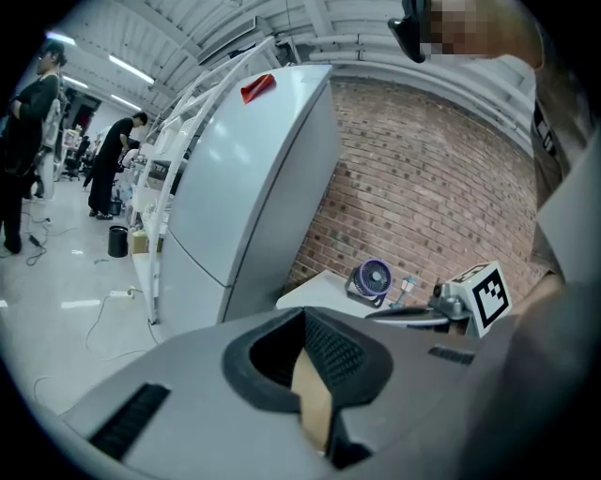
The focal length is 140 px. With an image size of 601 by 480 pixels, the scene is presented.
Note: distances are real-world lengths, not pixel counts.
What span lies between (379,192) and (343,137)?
0.493 meters

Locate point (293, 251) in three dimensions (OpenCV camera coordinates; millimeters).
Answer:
(-46, 68, 794)

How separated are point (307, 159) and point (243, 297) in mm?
583

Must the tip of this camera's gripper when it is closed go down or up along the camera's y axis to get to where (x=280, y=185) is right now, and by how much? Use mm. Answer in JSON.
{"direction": "up", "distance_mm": 225}

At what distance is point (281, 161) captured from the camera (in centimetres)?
36.9

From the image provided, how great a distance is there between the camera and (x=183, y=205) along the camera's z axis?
0.470m

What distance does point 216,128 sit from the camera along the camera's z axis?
44.3 cm

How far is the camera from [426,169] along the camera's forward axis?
67.9 centimetres

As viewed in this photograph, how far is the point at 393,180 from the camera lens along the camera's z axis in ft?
2.471

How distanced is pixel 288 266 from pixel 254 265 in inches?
14.15

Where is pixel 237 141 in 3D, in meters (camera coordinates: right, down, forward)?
(-0.214, -0.328, 0.391)

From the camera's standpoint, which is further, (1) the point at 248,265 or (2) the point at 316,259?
(2) the point at 316,259

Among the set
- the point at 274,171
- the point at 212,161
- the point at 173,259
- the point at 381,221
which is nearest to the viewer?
the point at 274,171

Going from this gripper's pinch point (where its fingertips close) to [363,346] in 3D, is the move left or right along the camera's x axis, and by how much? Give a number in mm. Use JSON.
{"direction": "right", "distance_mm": 20}

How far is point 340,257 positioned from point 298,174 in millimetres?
554

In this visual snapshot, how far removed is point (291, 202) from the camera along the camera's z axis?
20.99 inches

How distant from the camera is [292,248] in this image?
757 mm

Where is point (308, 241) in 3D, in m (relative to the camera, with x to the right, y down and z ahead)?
(0.044, 0.011, 0.918)

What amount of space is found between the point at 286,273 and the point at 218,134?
2.578ft

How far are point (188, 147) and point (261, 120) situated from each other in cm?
48.3

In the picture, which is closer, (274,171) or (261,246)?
(274,171)

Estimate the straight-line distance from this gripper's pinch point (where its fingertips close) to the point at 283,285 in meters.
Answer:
0.838

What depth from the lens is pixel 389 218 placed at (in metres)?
0.758

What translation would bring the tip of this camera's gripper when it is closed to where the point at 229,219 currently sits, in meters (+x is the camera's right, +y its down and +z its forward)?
(-0.211, -0.110, 0.264)

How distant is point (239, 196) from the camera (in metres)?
0.368

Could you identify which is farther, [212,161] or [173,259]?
[173,259]

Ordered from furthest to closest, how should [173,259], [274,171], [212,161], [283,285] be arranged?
1. [283,285]
2. [173,259]
3. [212,161]
4. [274,171]
